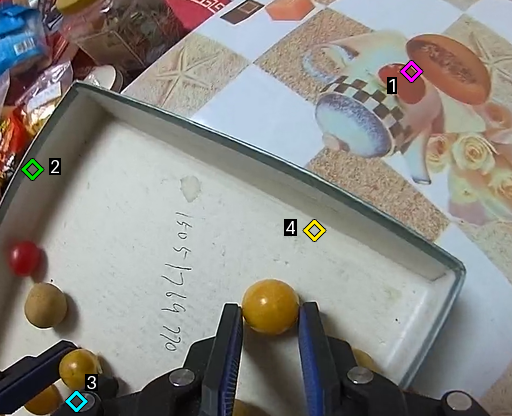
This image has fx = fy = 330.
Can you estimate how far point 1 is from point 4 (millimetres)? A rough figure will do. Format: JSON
{"result_mm": 102}
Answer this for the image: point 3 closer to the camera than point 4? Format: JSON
{"result": true}
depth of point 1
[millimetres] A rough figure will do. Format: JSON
{"result_mm": 149}
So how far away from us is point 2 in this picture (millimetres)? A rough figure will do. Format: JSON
{"result_mm": 156}
